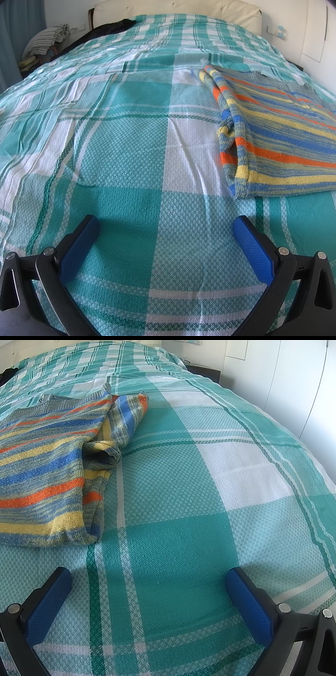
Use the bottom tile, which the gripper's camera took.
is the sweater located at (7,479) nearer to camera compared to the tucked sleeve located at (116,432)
Yes.
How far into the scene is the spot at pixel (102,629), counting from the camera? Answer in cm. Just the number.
7.1
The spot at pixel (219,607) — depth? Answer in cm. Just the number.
8.4
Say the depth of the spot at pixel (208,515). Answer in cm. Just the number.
11.7
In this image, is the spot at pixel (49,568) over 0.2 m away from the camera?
No.
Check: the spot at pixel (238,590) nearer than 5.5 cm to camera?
No.
